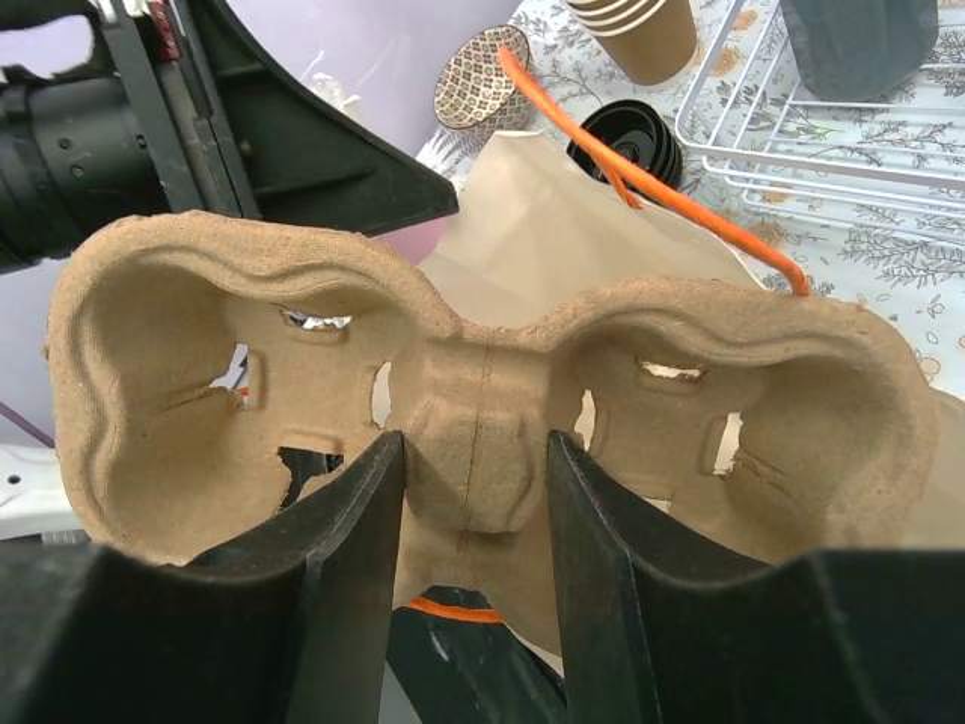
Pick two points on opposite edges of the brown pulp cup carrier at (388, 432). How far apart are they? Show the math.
Real size ~ 20.7 cm
Endpoints: (53, 388), (912, 503)
Size in pixels = sqrt((912 - 53)**2 + (503 - 388)**2) = 867 px
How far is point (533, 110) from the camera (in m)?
0.618
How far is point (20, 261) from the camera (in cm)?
20.6
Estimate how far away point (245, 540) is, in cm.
8.0
